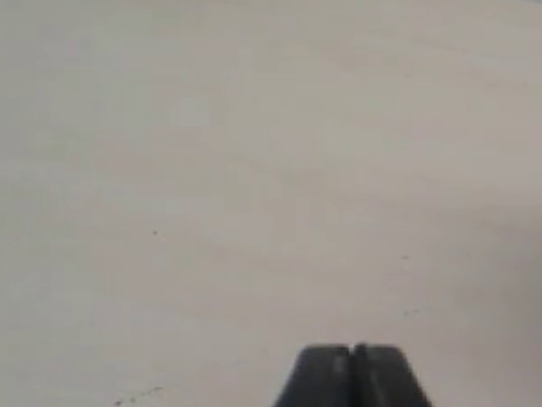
Measured from the camera, point <280, 134> is 47 cm away.
Measured from the camera, the closer of point <326, 24> and point <306, 389> is point <306, 389>.
As far as I can tell, point <246, 44> is 55 cm from the camera.
The camera sees point <526, 335> at a depth of 37 cm.
The 3D distance between point <280, 134> and point <326, 24> comes to 14 cm.
Point <383, 174> and point <526, 335> are 12 cm apart.
Seen from the camera, point <383, 174> lies at a depth of 45 cm.
